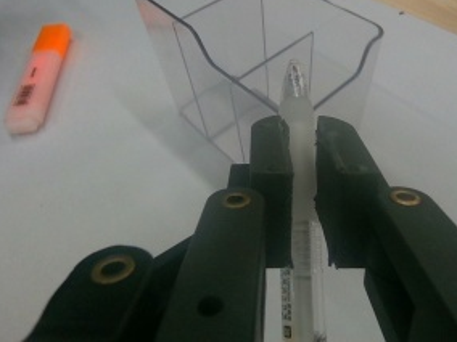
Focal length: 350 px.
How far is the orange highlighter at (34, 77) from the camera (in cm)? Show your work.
Physical size ≈ 2.4 cm
Endpoints: (24, 73), (54, 85)
Size in pixels = √((54 - 24)² + (85 - 73)²) = 32 px
Depth = focal length × physical size / size in pixels = 350 × 2.4 / 32 = 26.2 cm
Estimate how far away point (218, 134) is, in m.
0.226
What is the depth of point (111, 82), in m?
0.293
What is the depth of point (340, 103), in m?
0.164
